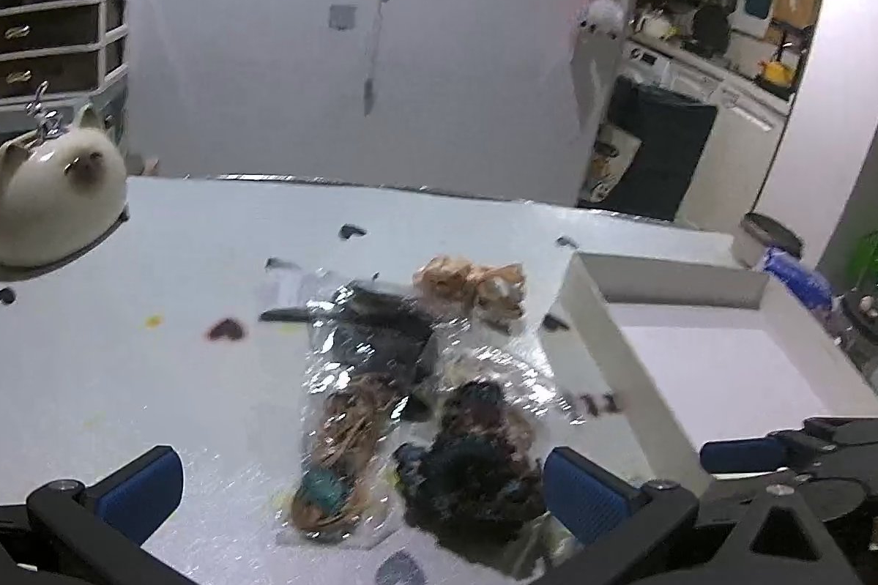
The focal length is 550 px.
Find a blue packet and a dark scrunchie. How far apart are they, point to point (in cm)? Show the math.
Blue packet: pixel (800, 285), depth ~ 53.6 cm
Dark scrunchie: pixel (466, 479), depth ~ 29.5 cm
Difference in the image plane ~ 52.4 cm
Depth difference = 53.6 - 29.5 = 24.1 cm
Distance = sqrt(difference in the image plane**2 + depth difference**2) = sqrt(52.4**2 + 24.1**2) = 57.7 cm
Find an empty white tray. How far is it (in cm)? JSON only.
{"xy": [723, 368], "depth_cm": 46.5}
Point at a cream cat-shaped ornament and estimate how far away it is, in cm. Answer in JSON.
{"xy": [49, 192], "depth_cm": 42.8}
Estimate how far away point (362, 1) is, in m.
1.030
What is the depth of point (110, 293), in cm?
44.4
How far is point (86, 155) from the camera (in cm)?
46.0
